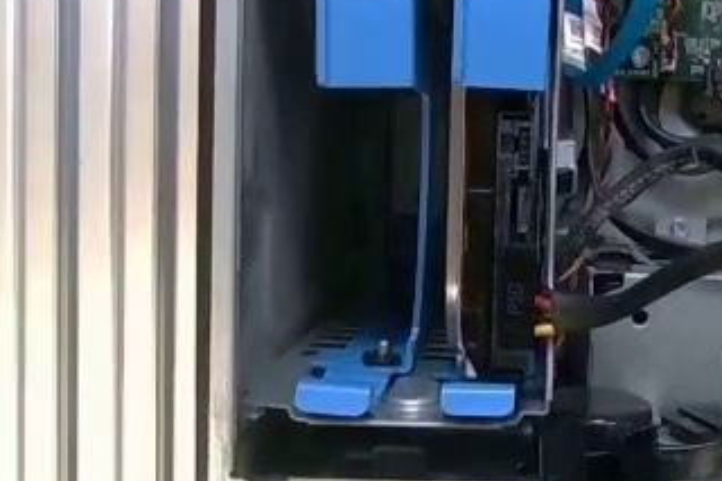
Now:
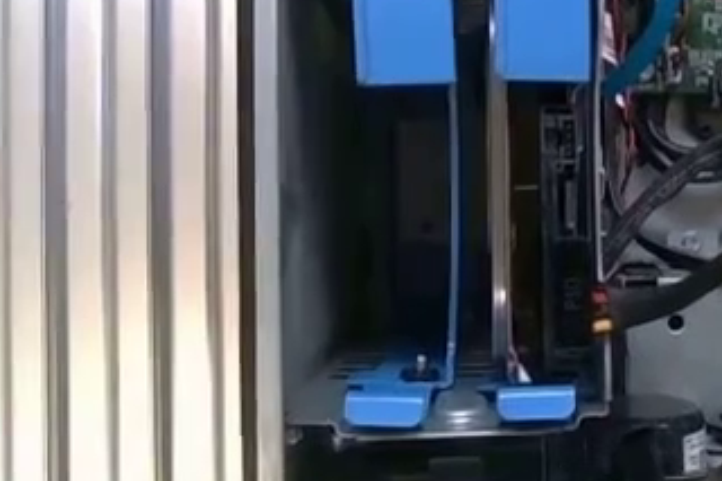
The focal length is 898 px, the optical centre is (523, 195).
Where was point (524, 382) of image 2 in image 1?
[470, 378]
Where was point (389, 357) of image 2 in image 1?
[364, 334]
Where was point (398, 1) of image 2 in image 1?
[360, 6]
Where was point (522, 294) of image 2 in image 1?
[473, 292]
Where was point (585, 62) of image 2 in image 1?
[542, 70]
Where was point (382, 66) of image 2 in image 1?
[342, 70]
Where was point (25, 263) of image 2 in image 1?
[37, 218]
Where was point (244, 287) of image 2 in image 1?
[202, 278]
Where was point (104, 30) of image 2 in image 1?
out of view
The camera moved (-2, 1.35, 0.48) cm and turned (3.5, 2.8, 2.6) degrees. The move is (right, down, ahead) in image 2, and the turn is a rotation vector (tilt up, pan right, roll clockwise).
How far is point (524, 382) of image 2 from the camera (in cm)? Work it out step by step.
Same point in image 1: (470, 378)
Lens distortion: small
Without the rotation = (470, 378) rotated by (-3.5, -2.8, -2.6) degrees = (434, 440)
Disparity in x = 434 - 524 = -90 px
Pixels from centre = 434 - 523 = -89 px
Depth = (focal length · move right - pixels from centre · move ahead) / disparity = (898 · (-2) - (-89) · 0.48) / (-90) = (-1796 - (-42.72)) / (-90) = -1753.28 / (-90) = 19.5 cm
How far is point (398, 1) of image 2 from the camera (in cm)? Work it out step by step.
Same point in image 1: (360, 6)
Lens distortion: small
Without the rotation = (360, 6) rotated by (-3.5, -2.8, -2.6) degrees = (309, 70)
Disparity in x = 309 - 398 = -89 px
Pixels from centre = 309 - 523 = -214 px
Depth = (focal length · move right - pixels from centre · move ahead) / disparity = (898 · (-2) - (-214) · 0.48) / (-89) = (-1796 - (-102.72)) / (-89) = -1693.28 / (-89) = 19.0 cm
